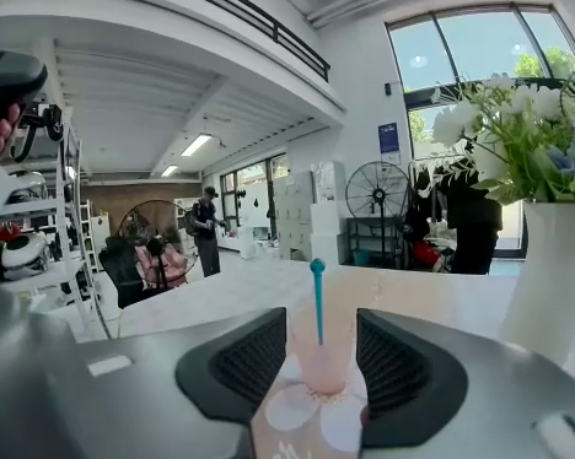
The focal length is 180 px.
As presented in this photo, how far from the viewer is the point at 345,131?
274.3cm

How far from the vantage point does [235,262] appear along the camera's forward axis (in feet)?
15.231

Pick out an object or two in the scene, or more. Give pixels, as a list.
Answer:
- small pale pink cup (324, 361)
- white vase (548, 276)
- thin teal star stick (318, 304)

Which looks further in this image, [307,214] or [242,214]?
[242,214]

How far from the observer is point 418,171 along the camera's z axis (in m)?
2.087

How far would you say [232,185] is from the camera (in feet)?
17.616

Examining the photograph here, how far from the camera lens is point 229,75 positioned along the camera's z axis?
1520 millimetres

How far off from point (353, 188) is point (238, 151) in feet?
11.057

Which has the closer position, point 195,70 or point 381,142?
point 195,70

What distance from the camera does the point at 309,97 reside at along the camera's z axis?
2.067 metres

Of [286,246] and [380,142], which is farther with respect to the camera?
[286,246]

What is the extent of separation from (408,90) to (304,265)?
326.3 centimetres

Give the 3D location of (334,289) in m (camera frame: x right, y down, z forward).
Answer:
(0.131, 0.172, 0.499)

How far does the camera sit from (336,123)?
2.697m

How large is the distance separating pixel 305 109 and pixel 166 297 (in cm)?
268.0

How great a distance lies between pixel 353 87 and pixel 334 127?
2.554 ft

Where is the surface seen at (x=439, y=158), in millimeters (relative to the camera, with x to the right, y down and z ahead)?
(2075, -988, 1905)

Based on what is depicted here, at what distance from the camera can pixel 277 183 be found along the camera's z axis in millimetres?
3461
